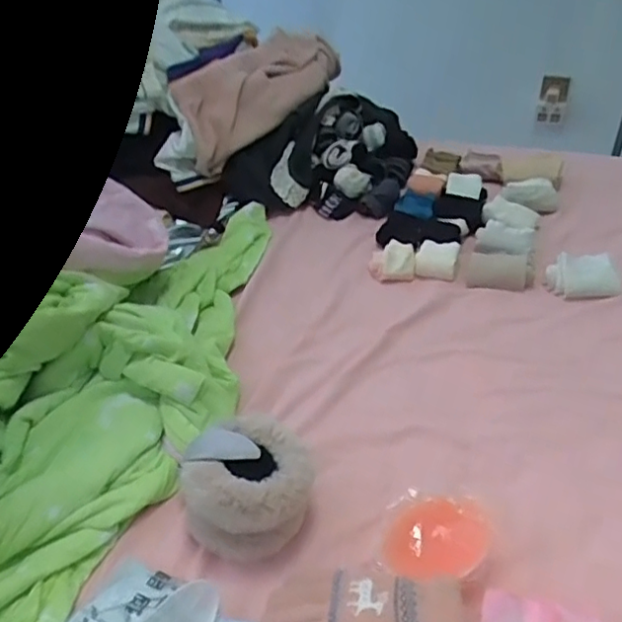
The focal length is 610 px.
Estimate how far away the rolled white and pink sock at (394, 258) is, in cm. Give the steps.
Endpoints: (370, 261), (415, 260)
True size: about 7.7 cm
Apparent size = sqrt((415 - 370)^2 + (261 - 260)^2) = 45 px
Distance = focal length * true size / apparent size = 610 * 7.7 / 45 = 104.4 cm
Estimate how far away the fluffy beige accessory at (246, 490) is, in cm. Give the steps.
Endpoints: (248, 415), (248, 561)
True size: about 16.4 cm
Apparent size = 561 - 415 = 146 px
Distance = focal length * true size / apparent size = 610 * 16.4 / 146 = 68.5 cm
